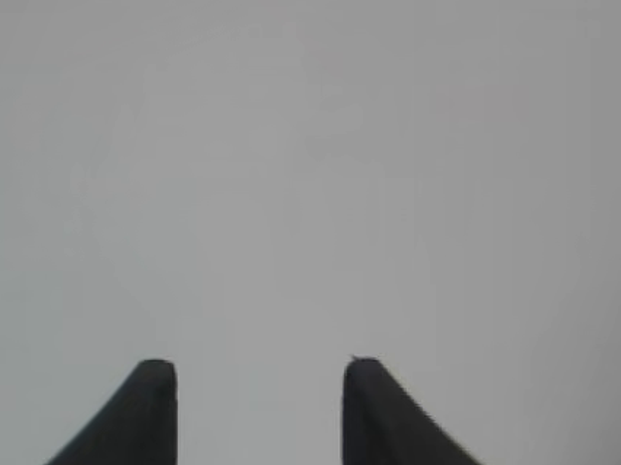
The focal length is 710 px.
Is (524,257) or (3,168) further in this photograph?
(524,257)

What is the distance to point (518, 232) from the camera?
652 mm

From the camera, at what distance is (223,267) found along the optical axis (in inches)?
23.94

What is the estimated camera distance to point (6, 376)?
1.950ft

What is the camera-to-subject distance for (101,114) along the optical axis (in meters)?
0.559

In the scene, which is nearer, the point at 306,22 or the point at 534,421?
the point at 306,22

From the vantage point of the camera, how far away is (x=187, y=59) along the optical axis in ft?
1.844

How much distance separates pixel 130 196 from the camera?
0.579 metres

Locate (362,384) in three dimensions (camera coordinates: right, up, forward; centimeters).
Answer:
(0.8, -2.2, 10.7)

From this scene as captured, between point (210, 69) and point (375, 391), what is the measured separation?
1.626ft

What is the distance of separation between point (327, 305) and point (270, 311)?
0.165 ft

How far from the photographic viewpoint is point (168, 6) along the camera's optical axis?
55.0 centimetres

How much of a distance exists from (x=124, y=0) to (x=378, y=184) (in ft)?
0.834

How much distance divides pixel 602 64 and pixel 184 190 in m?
0.366

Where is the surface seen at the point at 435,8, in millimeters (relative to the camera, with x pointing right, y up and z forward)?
(100, 181, 590)

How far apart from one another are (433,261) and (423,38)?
19.1 centimetres

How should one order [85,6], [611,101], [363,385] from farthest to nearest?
1. [611,101]
2. [85,6]
3. [363,385]

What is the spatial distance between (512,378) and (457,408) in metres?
0.058

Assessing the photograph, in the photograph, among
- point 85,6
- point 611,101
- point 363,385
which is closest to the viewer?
point 363,385

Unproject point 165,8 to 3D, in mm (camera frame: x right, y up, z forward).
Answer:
(-113, 175, 550)

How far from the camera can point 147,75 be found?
55.9 cm

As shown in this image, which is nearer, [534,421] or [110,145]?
[110,145]

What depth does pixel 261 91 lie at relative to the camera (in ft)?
1.900
